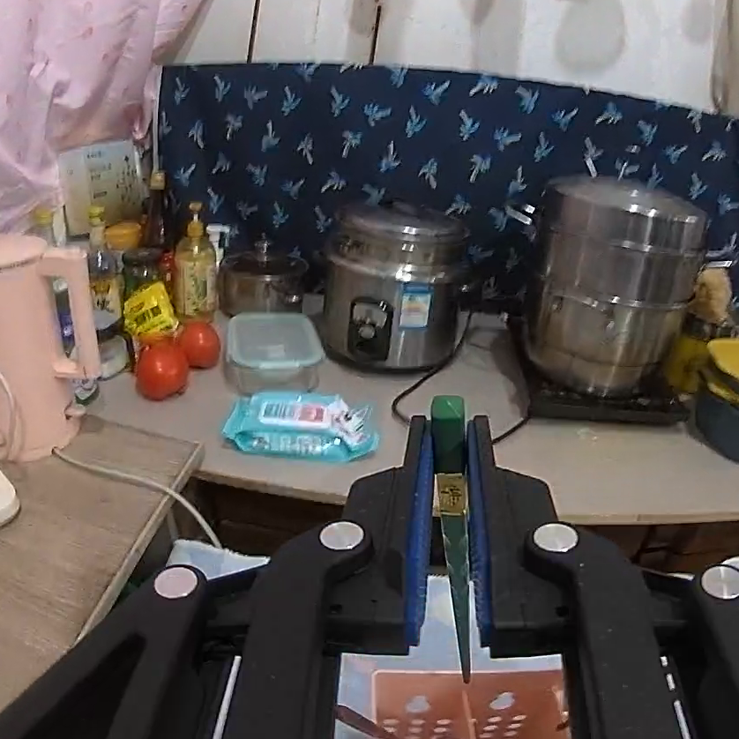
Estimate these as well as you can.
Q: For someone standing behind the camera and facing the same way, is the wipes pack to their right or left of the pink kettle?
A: right
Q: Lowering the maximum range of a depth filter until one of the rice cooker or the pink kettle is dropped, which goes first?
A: the rice cooker
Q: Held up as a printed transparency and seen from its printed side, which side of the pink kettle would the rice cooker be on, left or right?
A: right
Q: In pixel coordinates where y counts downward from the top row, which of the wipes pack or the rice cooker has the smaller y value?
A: the rice cooker
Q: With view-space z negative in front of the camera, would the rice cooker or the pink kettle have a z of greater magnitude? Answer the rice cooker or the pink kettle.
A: the rice cooker
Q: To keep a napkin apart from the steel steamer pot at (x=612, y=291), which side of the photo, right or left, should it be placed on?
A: left
